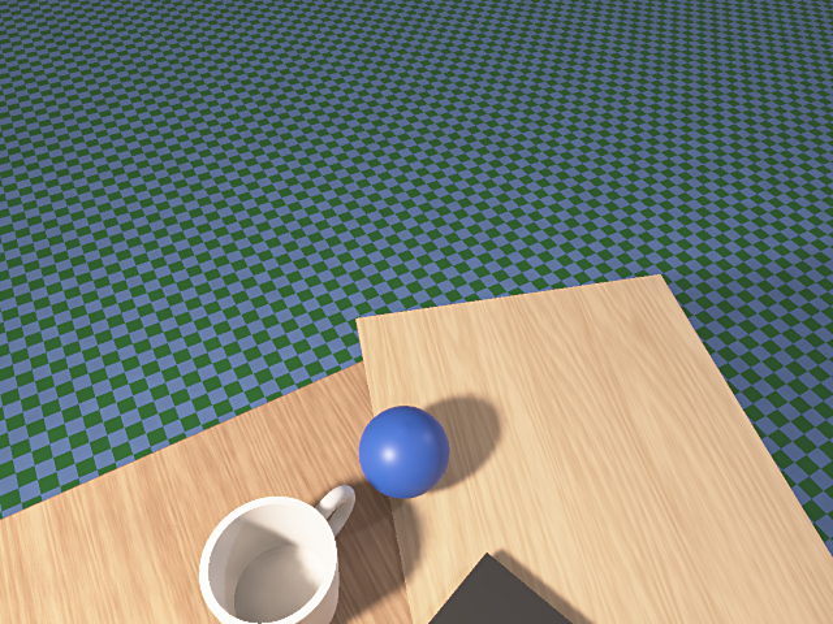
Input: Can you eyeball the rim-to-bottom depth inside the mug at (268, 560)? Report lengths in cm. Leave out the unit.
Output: 6
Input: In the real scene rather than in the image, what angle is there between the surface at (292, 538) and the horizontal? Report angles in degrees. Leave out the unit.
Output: 85
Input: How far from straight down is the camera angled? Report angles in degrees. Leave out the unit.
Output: 40
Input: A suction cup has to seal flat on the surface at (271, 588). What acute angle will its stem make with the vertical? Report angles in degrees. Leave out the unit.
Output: 0
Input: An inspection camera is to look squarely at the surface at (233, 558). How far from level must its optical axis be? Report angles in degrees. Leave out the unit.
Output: 4
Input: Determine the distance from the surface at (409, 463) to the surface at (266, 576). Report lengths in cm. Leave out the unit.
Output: 12
